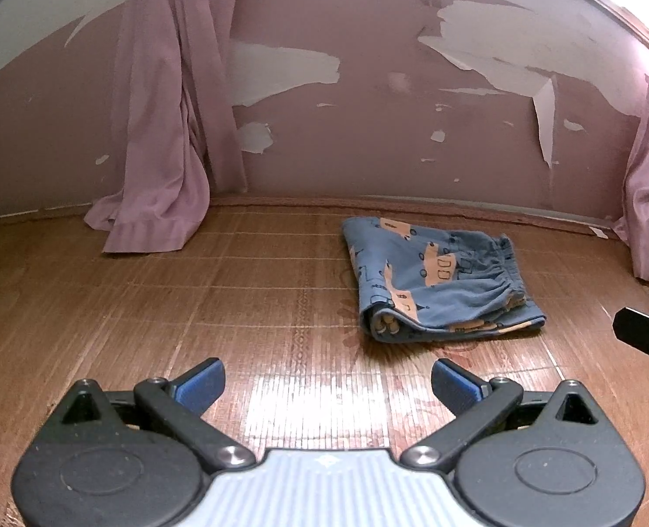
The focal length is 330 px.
How far from the camera would you say the point at (240,408) is, in inches? Digits only. Answer: 8.9
Depth to the floor at (172,311), please. Use inches. Digits only. Answer: 12.3
